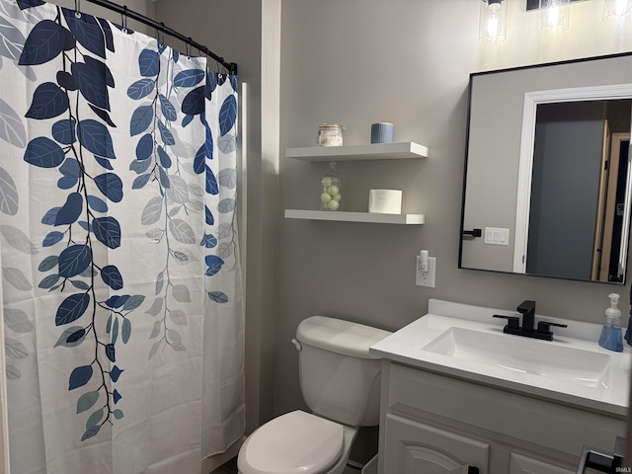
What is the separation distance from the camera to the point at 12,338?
1365 millimetres

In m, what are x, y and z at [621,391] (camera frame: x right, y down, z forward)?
(0.80, 0.40, 1.11)

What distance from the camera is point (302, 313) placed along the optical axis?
225 cm

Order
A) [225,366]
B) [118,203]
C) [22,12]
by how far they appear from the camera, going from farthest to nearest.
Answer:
[225,366]
[118,203]
[22,12]

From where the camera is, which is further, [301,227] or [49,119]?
[301,227]

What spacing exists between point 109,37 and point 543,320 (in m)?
1.89

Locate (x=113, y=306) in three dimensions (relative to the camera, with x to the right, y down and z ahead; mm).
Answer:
(-766, 263, 1604)

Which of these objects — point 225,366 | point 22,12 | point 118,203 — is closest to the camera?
point 22,12

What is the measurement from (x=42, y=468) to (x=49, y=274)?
26.8 inches

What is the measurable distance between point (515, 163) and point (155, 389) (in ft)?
5.69

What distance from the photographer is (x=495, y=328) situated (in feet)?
5.40

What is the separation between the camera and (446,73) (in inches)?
69.2

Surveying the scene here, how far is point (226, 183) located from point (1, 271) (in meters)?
1.00

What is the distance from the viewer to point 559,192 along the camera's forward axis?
153 cm

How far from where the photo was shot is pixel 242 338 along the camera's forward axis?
87.0 inches

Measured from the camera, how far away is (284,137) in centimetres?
223

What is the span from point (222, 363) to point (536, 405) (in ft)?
4.76

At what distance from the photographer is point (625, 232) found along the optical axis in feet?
4.69

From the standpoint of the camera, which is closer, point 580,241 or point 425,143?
point 580,241

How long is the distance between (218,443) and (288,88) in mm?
1838

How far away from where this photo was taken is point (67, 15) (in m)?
1.40

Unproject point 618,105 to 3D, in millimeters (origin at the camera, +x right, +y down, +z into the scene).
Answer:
(1016, -442, 1425)

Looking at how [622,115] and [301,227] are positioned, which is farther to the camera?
[301,227]
